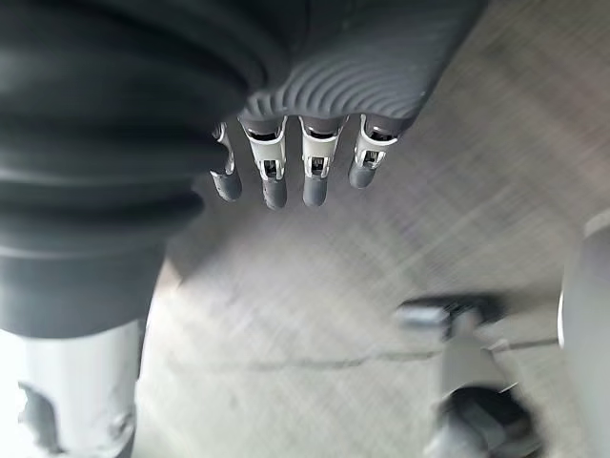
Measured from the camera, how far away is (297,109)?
94 millimetres

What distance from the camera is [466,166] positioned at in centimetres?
54.8

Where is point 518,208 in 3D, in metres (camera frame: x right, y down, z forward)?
(0.398, -0.064, 0.521)

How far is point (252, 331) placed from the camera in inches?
41.21

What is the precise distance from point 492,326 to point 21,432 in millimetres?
710

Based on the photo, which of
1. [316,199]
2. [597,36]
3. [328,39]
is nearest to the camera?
[328,39]

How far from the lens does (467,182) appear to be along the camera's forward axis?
1.817ft

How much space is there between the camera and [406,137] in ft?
1.944

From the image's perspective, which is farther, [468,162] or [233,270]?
[233,270]

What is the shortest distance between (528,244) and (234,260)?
761 millimetres

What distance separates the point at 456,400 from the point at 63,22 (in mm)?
417

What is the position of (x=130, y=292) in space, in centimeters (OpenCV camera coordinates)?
(-3.5, 1.0, 6.6)

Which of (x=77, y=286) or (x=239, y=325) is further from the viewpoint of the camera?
(x=239, y=325)

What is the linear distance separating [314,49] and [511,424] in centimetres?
38.4

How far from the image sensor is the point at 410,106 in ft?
0.334

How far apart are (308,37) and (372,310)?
73.5 centimetres

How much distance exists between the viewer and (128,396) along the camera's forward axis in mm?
80

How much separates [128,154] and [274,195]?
13.7cm

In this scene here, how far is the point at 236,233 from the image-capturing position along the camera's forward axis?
949mm

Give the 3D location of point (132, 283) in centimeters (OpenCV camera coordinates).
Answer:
(-3.4, 0.8, 6.5)

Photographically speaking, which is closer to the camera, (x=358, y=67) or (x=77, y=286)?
(x=77, y=286)

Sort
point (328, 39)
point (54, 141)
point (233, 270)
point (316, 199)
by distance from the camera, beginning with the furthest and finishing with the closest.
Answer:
point (233, 270) > point (316, 199) > point (328, 39) > point (54, 141)

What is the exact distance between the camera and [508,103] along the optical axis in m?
0.492
